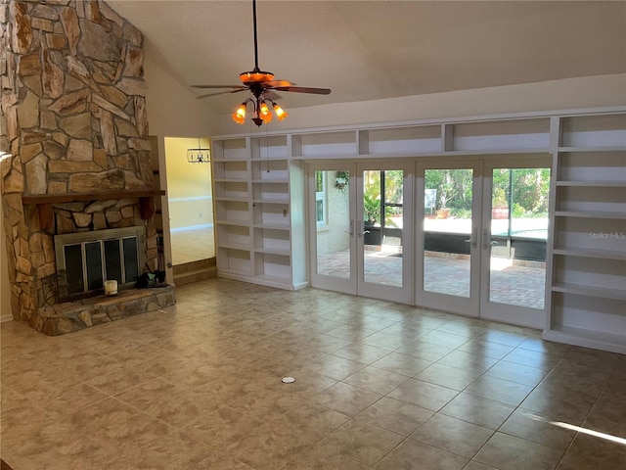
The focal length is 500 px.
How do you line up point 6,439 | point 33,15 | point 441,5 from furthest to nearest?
point 33,15 → point 441,5 → point 6,439

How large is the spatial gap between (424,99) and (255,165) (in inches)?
111

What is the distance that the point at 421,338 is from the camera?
17.3 ft

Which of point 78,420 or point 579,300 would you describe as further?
point 579,300

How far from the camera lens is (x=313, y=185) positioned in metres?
7.25

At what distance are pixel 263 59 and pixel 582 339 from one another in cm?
476

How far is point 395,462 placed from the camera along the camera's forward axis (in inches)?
123

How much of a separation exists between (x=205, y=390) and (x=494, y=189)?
3.77 meters

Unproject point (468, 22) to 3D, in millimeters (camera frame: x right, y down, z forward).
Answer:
(1440, -1977, 4605)

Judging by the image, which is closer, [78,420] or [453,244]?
[78,420]

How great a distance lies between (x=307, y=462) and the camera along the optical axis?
314 cm

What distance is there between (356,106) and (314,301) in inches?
105

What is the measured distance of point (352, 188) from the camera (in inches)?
269

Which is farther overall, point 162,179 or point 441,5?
point 162,179

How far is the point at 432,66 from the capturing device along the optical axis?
17.6ft

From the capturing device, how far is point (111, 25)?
6.06 meters

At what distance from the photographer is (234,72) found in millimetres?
6605

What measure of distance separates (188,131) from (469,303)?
187 inches

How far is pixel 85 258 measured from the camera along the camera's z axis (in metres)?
6.05

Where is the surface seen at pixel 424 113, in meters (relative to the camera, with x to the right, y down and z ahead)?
(1.33, -1.45, 5.90)

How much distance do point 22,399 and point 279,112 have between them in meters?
3.17

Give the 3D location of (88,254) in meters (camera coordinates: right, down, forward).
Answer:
(-2.75, 0.23, 6.08)

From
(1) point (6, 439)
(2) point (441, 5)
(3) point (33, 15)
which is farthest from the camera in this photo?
(3) point (33, 15)
